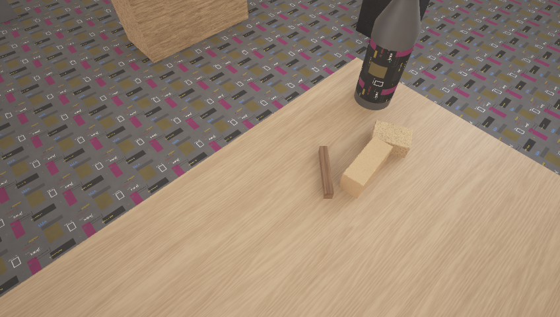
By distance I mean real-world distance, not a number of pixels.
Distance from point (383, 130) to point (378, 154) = 0.055m
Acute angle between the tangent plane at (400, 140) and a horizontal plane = 0°
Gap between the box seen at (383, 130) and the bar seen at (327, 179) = 0.061m
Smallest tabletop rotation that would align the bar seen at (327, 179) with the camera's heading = 2°
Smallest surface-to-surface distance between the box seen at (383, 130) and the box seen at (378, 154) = 0.005m
